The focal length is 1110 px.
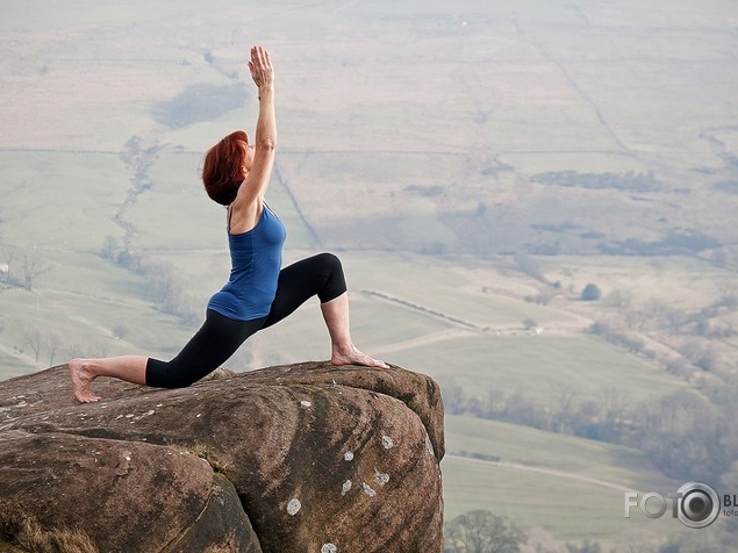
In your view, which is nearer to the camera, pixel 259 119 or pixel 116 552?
pixel 116 552

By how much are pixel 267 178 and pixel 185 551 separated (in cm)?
381

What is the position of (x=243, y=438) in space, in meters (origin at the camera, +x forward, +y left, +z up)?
(10.39, 1.18, -1.52)

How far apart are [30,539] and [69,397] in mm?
4318

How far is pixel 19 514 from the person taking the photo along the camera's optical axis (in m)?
8.95

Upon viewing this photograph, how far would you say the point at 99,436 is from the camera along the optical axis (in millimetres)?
10618

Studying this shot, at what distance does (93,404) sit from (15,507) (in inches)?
121

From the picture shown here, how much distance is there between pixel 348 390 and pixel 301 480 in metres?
1.38

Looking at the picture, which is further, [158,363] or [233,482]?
[158,363]

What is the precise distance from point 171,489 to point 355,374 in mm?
3283

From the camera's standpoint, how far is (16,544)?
878cm

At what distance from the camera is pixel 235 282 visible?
471 inches

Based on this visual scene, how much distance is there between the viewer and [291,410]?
427 inches

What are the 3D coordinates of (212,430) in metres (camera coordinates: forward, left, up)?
(10.45, 1.48, -1.45)

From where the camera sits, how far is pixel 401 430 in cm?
1143

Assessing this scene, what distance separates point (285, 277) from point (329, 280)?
0.54 meters

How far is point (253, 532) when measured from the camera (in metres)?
9.97

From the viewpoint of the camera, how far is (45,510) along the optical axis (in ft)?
29.7

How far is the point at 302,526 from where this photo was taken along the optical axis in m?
10.3

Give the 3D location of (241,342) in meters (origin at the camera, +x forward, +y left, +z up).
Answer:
(12.19, 1.41, -0.72)

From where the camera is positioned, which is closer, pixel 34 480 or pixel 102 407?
pixel 34 480
